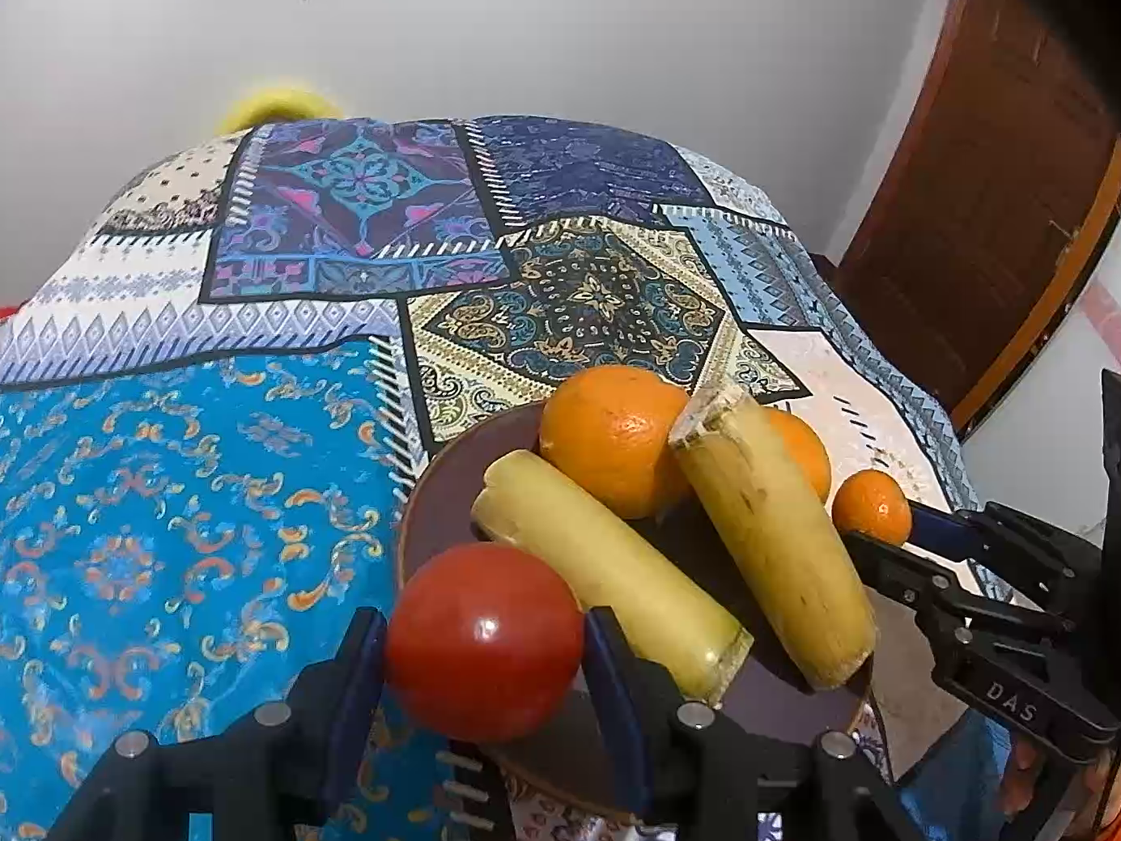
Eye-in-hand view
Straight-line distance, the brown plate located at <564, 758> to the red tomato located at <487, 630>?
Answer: 0.058 metres
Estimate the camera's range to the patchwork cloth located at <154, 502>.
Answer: 0.174 metres
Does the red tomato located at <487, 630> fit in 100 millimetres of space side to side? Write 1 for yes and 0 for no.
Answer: 1
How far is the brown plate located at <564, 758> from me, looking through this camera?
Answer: 0.125 metres
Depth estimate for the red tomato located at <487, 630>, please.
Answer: 0.099 metres
